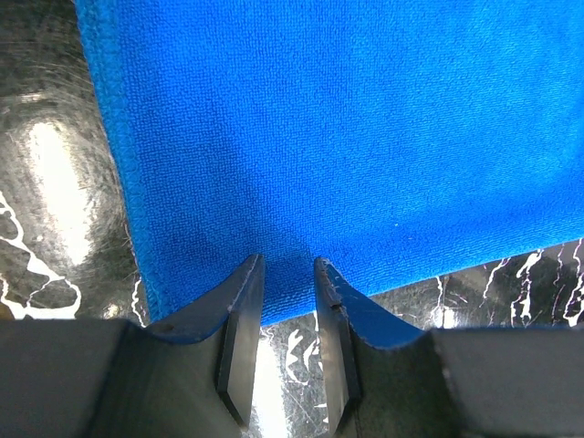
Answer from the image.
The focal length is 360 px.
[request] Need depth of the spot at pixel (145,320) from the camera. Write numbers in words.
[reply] sixteen centimetres
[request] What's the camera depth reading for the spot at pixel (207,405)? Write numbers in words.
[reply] six centimetres
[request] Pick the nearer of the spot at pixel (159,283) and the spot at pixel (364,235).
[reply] the spot at pixel (159,283)
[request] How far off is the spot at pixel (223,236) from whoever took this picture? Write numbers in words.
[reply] fifteen centimetres
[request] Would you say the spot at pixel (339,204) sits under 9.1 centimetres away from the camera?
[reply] no
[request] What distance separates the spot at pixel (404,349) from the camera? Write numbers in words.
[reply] four centimetres
